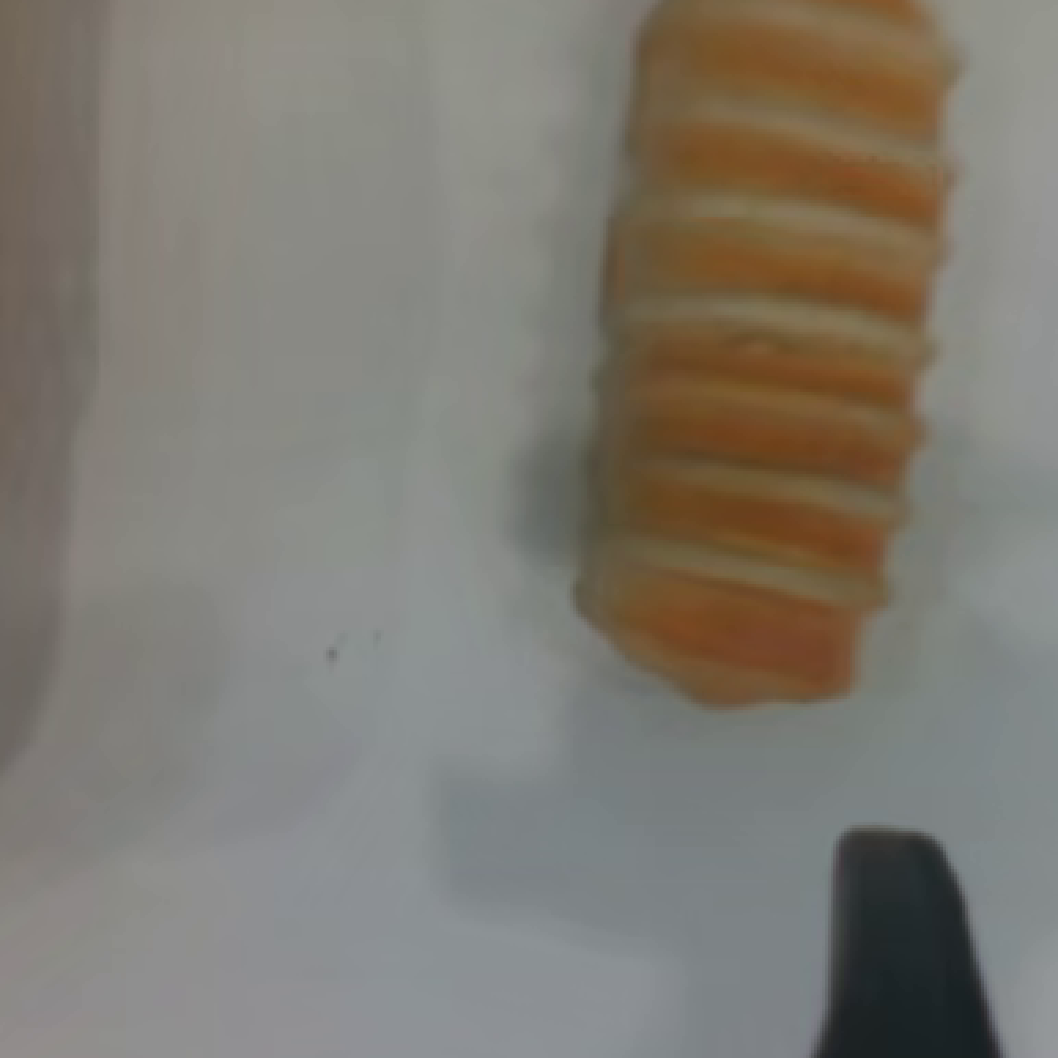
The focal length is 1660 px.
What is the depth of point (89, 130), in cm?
32.9
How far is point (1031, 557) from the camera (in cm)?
34.2
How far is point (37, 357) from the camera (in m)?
0.325
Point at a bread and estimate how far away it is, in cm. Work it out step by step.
Location: (768, 316)
Opposite edges: (604, 297), (930, 342)
Size in the image = sqrt((930 - 604)**2 + (342 - 297)**2) = 329 px
True size ~ 6.1 cm
Distance = focal length * true size / size in the image = 1660 * 6.1 / 329 = 30.8 cm
